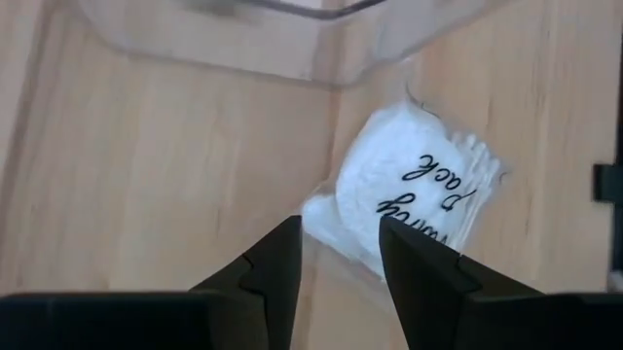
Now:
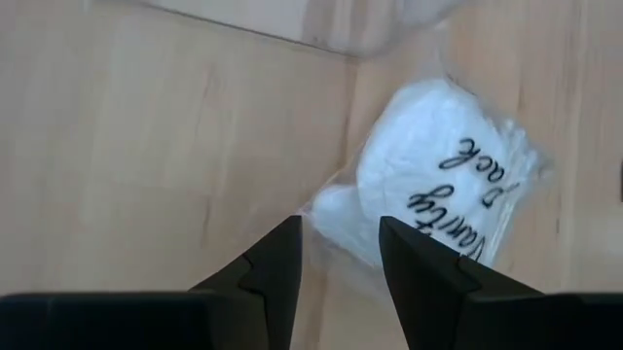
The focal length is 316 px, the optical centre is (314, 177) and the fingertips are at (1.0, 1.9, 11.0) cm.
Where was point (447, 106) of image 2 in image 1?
[411, 127]
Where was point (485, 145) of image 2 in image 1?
[443, 159]
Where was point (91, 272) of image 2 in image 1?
[127, 271]
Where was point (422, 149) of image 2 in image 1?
[389, 164]
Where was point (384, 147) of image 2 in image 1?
[358, 163]
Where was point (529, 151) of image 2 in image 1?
[490, 160]
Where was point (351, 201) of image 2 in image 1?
[332, 208]
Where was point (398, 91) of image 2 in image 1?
[371, 116]
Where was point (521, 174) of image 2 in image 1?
[479, 181]
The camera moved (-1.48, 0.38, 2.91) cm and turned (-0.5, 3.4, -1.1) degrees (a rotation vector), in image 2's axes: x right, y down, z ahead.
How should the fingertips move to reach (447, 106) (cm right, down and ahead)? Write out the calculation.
In image 1: (411, 127)
Lens distortion: small
Without the rotation = (411, 127) rotated by (0.5, -3.4, 1.1) degrees = (392, 127)
Disparity in x = 392 − 447 = -55 px
Pixels from centre = 392 − 314 = 78 px
Depth = (focal length × move right − pixels from centre × move ahead) ÷ disparity = (316 × (-1.48) − 78 × 2.91) ÷ (-55) = (-467.68 − 226.98) ÷ (-55) = -694.66 ÷ (-55) = 12.6 cm
Right of the camera = (x − centre x) × depth ÷ focal length = (447 − 314) × 12.6 ÷ 316 = 5.3 cm
Down from the camera = (y − centre y) × depth ÷ focal length = (106 − 177) × 12.6 ÷ 316 = -2.8 cm
From the fingertips = (right, down, depth) − fingertips = (5.3, -2.8, 12.6) − (1.0, 1.9, 11.0) = (4.3, -4.7, 1.6) cm
Between the fingers? no
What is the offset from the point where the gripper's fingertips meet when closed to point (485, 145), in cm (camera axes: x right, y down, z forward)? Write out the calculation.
In image 1: (443, 159)
Lens distortion: small
Without the rotation = (443, 159) rotated by (0.5, -3.4, 1.1) degrees = (422, 159)
Disparity in x = 422 − 485 = -63 px
Pixels from centre = 422 − 314 = 108 px
Depth = (focal length × move right − pixels from centre × move ahead) ÷ disparity = (316 × (-1.48) − 108 × 2.91) ÷ (-63) = (-467.68 − 314.28) ÷ (-63) = -781.96 ÷ (-63) = 12.4 cm
Right of the camera = (x − centre x) × depth ÷ focal length = (485 − 314) × 12.4 ÷ 316 = 6.7 cm
Down from the camera = (y − centre y) × depth ÷ focal length = (145 − 177) × 12.4 ÷ 316 = -1.3 cm
From the fingertips = (right, down, depth) − fingertips = (6.7, -1.3, 12.4) − (1.0, 1.9, 11.0) = (5.7, -3.2, 1.4) cm
Between the fingers? no
